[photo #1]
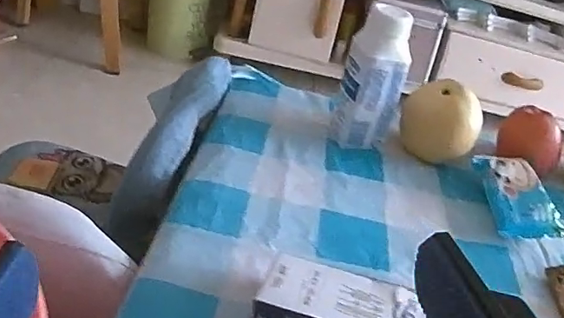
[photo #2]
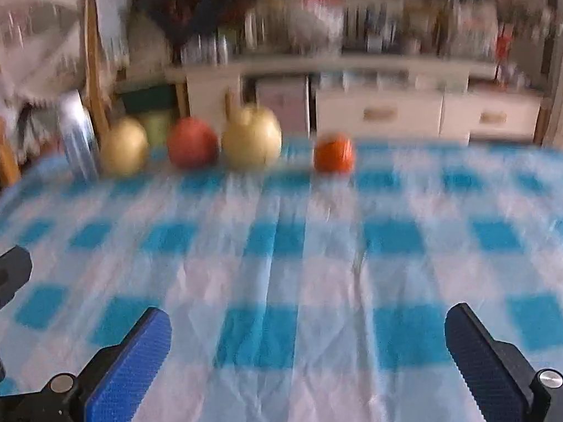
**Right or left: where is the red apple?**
Left.

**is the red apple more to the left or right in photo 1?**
Right.

